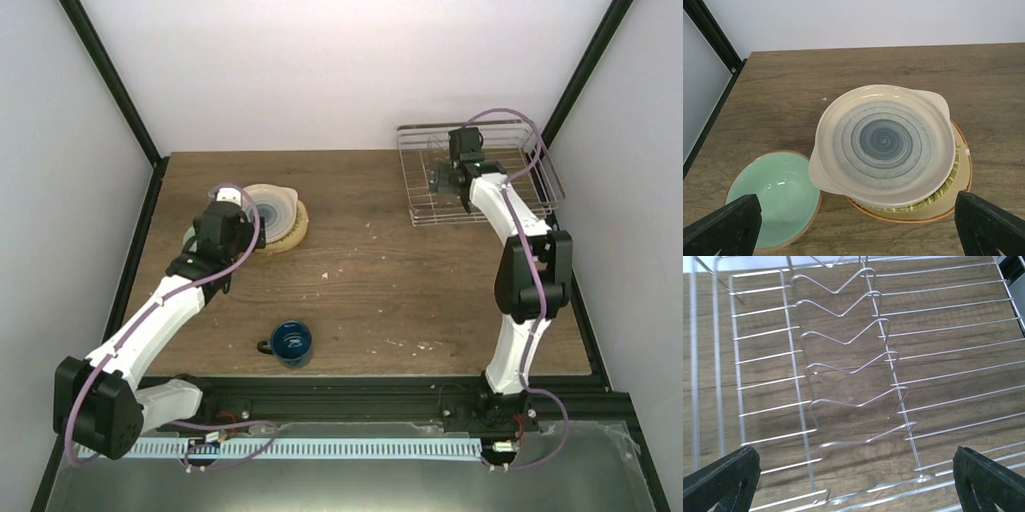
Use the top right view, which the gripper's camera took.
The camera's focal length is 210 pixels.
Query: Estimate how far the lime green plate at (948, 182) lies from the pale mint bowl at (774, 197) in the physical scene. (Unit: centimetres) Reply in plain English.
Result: ~23.1 centimeters
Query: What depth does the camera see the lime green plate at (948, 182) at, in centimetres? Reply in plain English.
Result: I'd say 25.6 centimeters.
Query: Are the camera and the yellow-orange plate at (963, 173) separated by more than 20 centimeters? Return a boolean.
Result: true
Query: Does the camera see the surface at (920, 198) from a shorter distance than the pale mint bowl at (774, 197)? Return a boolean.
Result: true
